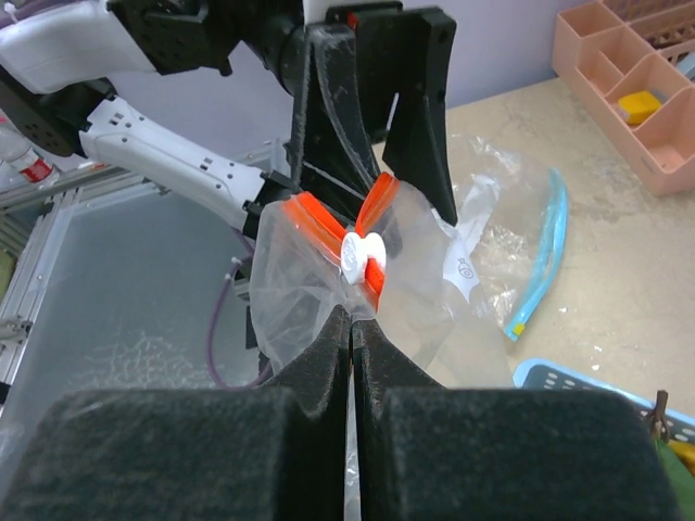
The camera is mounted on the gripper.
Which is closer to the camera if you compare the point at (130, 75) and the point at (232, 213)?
point at (232, 213)

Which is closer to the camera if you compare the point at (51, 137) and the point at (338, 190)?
point at (338, 190)

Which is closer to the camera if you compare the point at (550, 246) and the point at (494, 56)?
point at (550, 246)

